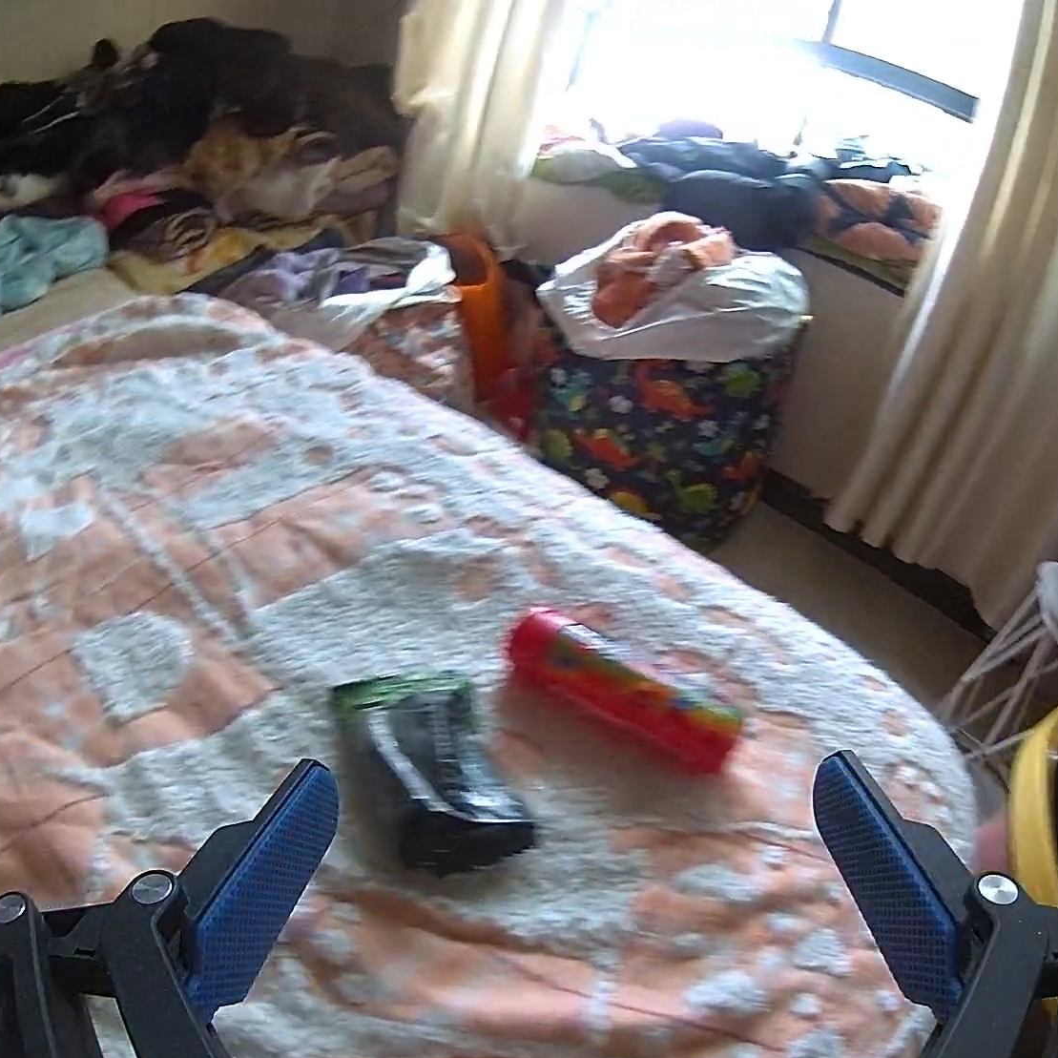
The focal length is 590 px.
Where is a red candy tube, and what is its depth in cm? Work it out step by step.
Position in the image: (627, 702)
Opposite edges: (508, 632), (732, 751)
Size in pixels = √((732 - 508)² + (751 - 632)²) = 254 px
Physical size ≈ 9.2 cm
Depth = focal length · physical size / size in pixels = 590 · 9.2 / 254 = 21.4 cm
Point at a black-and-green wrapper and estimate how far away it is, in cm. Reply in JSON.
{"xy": [431, 769], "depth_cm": 17.1}
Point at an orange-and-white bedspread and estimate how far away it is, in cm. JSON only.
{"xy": [93, 592], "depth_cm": 19.6}
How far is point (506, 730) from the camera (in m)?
0.211
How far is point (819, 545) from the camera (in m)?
1.341
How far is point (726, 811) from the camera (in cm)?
20.3
